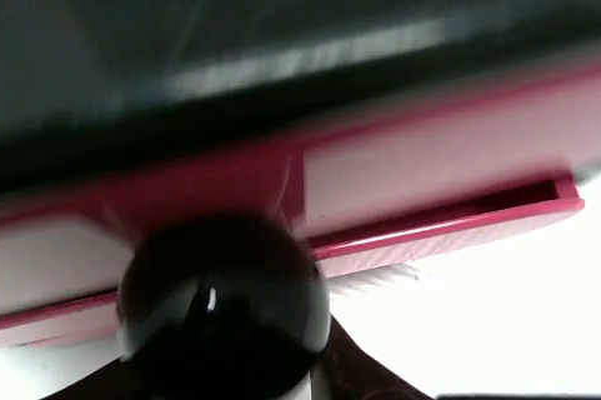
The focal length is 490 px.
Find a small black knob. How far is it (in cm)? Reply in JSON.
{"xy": [225, 303], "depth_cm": 7.2}
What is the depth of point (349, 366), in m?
0.096
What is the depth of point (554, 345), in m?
0.216
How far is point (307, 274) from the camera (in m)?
0.079
